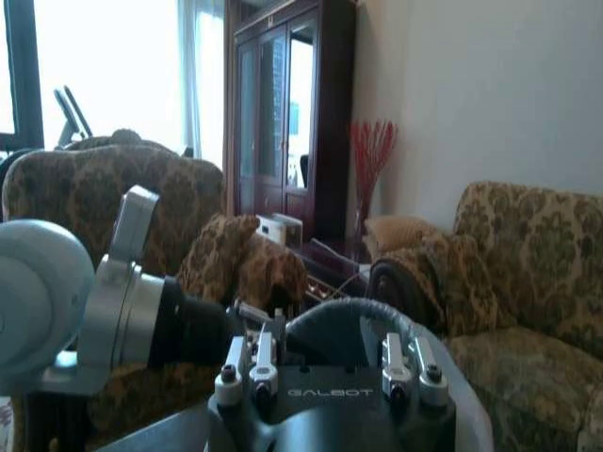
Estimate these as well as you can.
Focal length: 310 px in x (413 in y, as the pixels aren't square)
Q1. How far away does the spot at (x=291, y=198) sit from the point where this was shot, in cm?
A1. approximately 294.8 centimeters

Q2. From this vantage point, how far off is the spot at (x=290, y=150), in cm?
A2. approximately 293.1 centimeters

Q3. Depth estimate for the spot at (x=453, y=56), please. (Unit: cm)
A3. approximately 211.1 centimeters

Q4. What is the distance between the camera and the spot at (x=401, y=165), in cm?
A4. approximately 246.0 centimeters

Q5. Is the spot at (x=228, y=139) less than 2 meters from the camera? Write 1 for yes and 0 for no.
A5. 0

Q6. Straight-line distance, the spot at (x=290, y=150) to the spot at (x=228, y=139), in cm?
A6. approximately 137.7 centimeters

